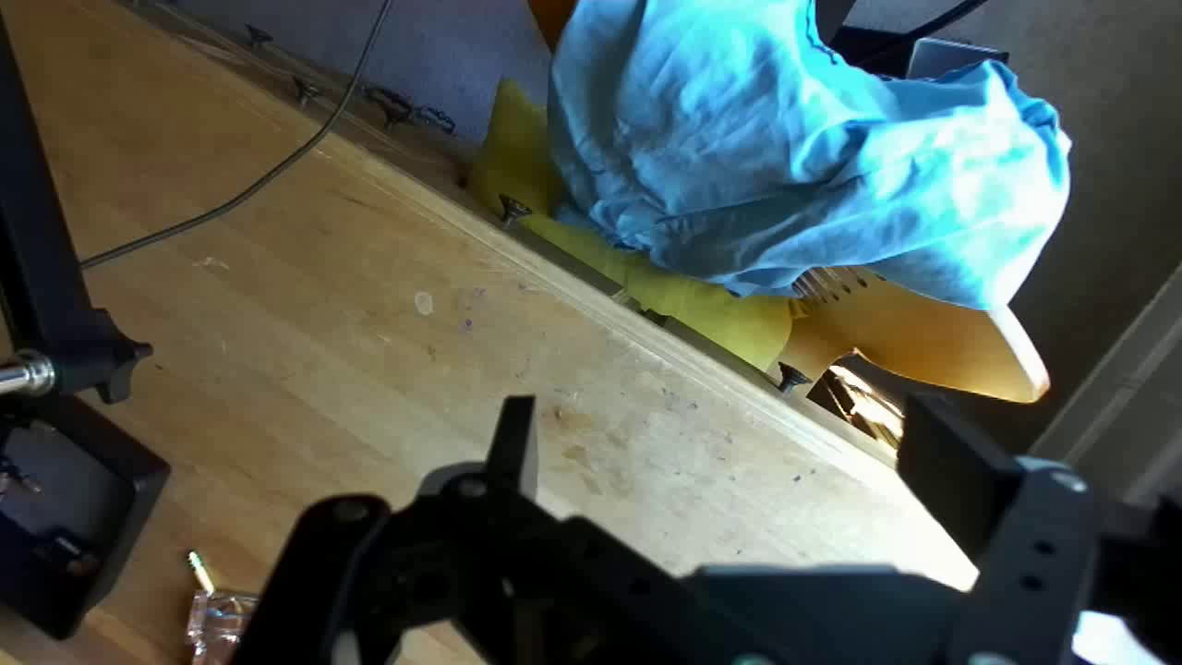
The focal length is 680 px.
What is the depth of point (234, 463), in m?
0.551
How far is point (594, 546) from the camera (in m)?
0.093
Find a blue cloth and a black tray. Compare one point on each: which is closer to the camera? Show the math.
Blue cloth: at (795, 149), depth: about 41.0 cm
Black tray: at (138, 518), depth: about 55.3 cm
Comparison: 41.0 < 55.3
Closer to the camera: blue cloth
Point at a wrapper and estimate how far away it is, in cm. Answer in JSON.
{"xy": [219, 620], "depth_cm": 57.4}
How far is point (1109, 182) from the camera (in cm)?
108.7
